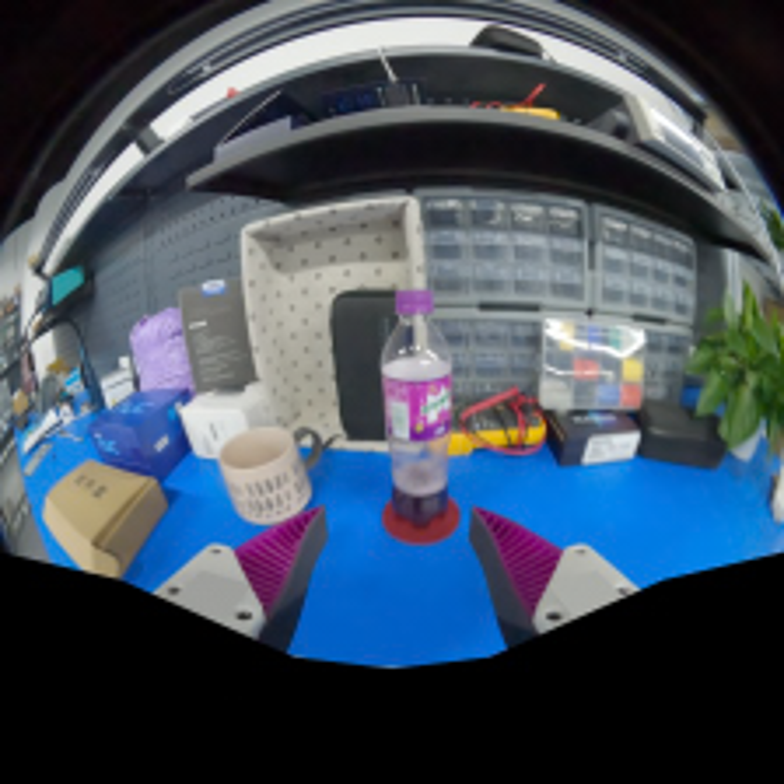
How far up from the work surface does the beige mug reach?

Approximately 88 mm

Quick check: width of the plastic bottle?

Approximately 52 mm

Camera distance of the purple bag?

Approximately 458 mm

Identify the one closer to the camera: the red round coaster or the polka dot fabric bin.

The red round coaster

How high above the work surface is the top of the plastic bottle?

Approximately 232 mm

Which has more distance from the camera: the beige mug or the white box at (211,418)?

The white box

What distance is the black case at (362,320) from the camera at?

Approximately 374 mm

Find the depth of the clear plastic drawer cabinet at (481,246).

Approximately 403 mm

